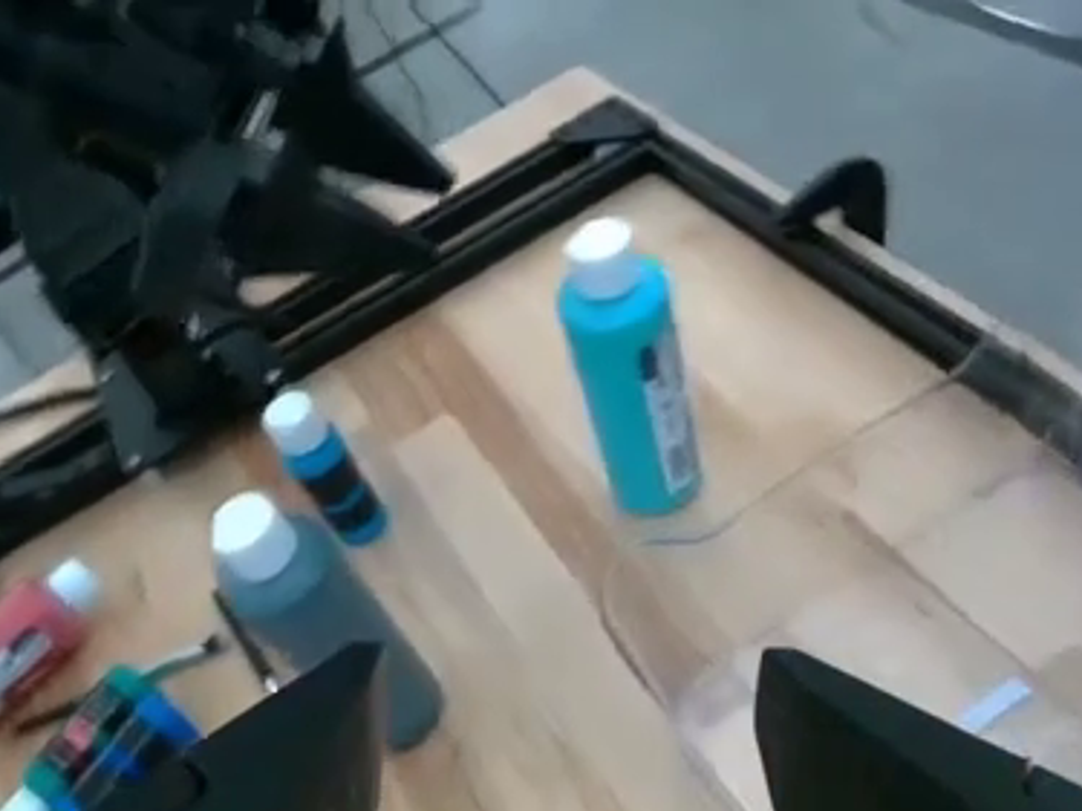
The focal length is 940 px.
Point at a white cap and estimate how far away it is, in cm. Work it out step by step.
Position in the image: (249, 532)
Opposite edges: (220, 506), (281, 567)
Span in pixels = sqrt((281 - 220)^2 + (567 - 506)^2) = 86 px
Actual span ≈ 3.4 cm
Depth = focal length * actual span / span in pixels = 940 * 3.4 / 86 = 37.2 cm
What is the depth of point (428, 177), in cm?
39.9
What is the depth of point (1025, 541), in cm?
43.1
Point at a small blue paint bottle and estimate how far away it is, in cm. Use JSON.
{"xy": [315, 451], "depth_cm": 49.3}
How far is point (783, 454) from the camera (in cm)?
50.1
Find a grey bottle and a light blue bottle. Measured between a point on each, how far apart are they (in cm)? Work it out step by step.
Grey bottle: pixel (295, 593), depth ≈ 36.0 cm
Light blue bottle: pixel (616, 287), depth ≈ 39.5 cm
Gap across the image ≈ 18.0 cm
Depth gap = 39.5 - 36.0 = 3.5 cm
Straight-line distance = sqrt(gap across the image^2 + depth gap^2) = sqrt(18.0^2 + 3.5^2) = 18.3 cm
